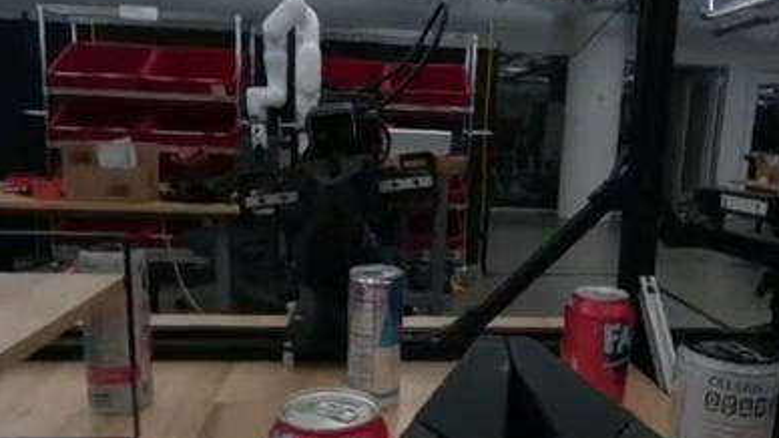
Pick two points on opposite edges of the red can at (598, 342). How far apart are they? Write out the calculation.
Physical size ≈ 6.3 cm
Opposite edges: (562, 340), (628, 344)
Size in the image = √((628 - 562)² + (344 - 340)²) = 66 px
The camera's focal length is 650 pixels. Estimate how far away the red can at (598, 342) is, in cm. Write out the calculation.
Distance = focal length × physical size / size in the image = 650 × 6.3 / 66 = 62.0 cm
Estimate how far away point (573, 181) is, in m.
4.70
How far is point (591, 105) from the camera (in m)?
4.67
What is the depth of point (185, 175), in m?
3.09
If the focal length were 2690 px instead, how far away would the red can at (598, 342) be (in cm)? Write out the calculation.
Distance = focal length × physical size / size in the image = 2690 × 6.3 / 66 = 256.8 cm
